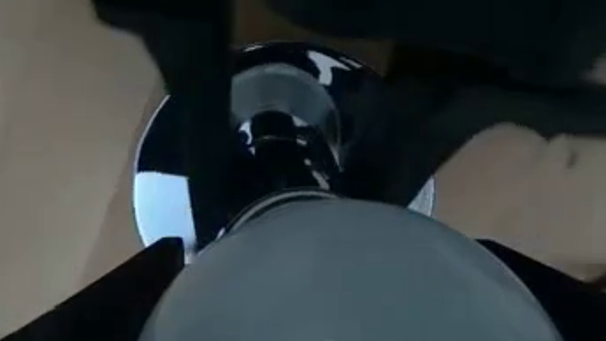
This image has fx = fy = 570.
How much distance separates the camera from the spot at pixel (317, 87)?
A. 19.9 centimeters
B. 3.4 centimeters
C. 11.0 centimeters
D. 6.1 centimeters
A. 19.9 centimeters
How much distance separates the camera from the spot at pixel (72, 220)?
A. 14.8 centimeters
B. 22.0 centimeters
B. 22.0 centimeters
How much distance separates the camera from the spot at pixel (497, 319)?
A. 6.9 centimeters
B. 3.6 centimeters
A. 6.9 centimeters
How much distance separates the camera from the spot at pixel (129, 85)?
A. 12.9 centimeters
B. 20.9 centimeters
B. 20.9 centimeters
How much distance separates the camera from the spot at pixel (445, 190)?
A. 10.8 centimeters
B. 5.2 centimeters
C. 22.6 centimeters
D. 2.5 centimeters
C. 22.6 centimeters
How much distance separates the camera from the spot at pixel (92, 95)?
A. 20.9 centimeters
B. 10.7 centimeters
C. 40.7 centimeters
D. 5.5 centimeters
A. 20.9 centimeters
